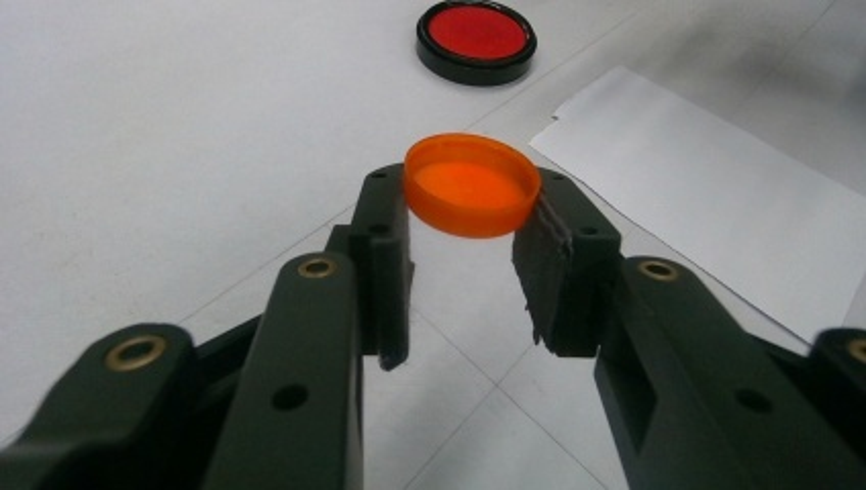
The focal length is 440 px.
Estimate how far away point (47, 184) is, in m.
0.18
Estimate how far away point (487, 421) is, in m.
0.14
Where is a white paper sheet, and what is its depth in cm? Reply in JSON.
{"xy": [750, 213], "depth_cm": 20.5}
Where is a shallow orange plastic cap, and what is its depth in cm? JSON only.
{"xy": [489, 184], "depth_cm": 11.5}
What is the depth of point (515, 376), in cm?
15.1
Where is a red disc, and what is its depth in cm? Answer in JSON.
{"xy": [472, 29], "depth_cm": 25.1}
